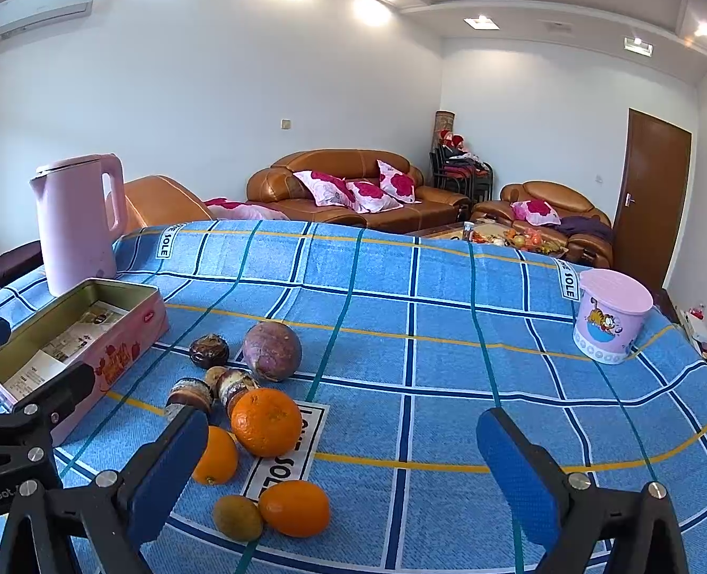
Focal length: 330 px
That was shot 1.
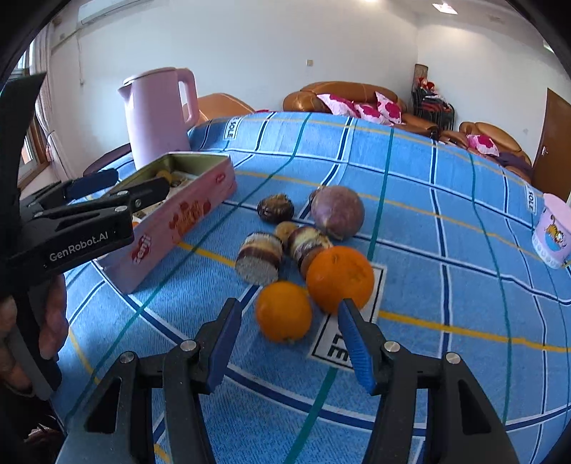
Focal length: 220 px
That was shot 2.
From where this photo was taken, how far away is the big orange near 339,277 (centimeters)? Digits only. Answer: 12.8
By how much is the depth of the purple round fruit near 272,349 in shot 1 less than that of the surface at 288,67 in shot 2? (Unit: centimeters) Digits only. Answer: 174.9
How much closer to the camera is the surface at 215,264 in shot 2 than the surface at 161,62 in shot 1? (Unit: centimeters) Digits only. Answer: 140.1
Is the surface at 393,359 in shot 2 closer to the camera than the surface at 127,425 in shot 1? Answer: Yes.
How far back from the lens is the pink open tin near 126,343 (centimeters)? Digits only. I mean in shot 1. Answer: 24.7
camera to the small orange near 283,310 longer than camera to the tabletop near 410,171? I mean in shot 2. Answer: No.
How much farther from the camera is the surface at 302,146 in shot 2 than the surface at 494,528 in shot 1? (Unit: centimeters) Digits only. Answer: 21.3
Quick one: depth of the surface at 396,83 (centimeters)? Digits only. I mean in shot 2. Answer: 269.5
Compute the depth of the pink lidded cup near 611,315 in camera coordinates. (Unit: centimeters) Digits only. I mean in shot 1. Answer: 27.4
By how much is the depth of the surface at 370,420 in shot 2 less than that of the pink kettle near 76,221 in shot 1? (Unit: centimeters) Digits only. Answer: 26.4
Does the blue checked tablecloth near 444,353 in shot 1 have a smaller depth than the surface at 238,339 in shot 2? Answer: No.
